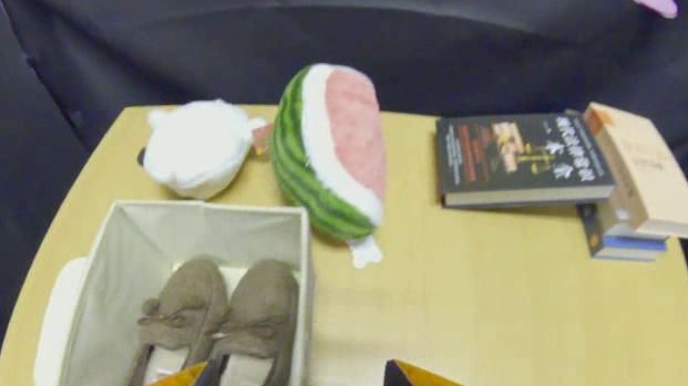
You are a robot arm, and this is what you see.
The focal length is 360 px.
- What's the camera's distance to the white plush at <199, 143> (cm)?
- It's about 45.9 cm away.
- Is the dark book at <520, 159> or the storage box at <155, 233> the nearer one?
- Should be the storage box.
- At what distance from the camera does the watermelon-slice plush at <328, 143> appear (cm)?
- Close to 39.8 cm.
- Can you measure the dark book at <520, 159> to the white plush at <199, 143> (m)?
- Roughly 0.456 m in a straight line.
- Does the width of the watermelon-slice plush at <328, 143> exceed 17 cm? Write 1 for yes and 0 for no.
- 0
